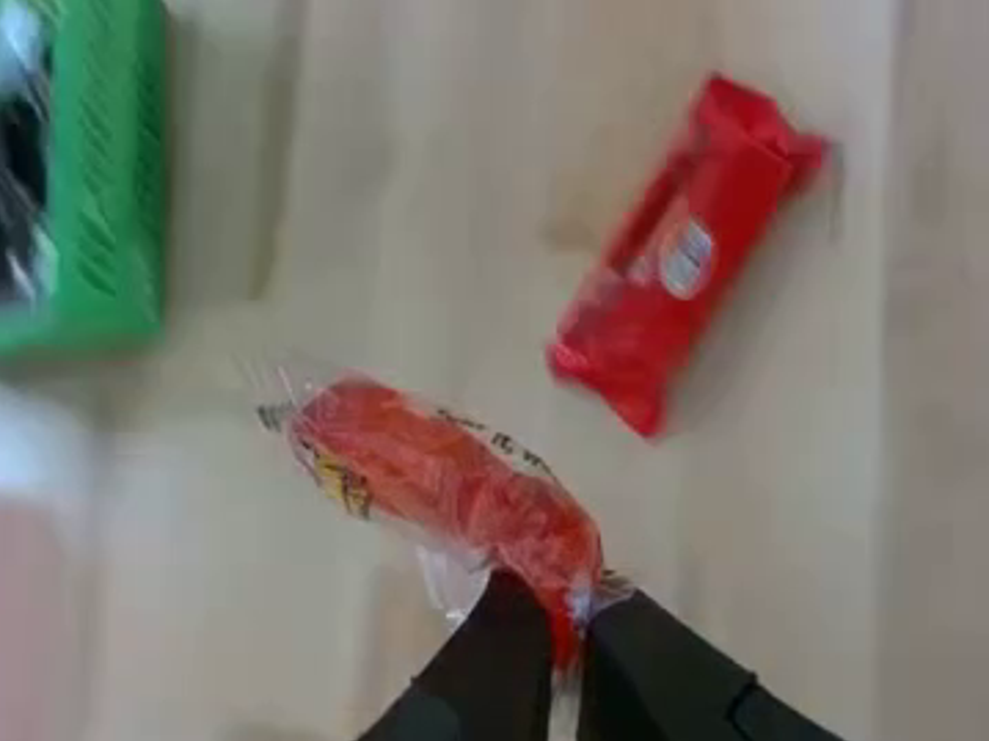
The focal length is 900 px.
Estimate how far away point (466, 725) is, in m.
0.067
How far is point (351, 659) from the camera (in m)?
0.255
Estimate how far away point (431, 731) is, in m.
0.066
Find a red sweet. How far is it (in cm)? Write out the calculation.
Pixel: (739, 163)
Edges: (600, 392), (774, 104)
Apparent size = √((774 - 600)² + (392 - 104)²) = 336 px
True size ≈ 8.7 cm
Distance from the camera = focal length · true size / apparent size = 900 · 8.7 / 336 = 23.3 cm
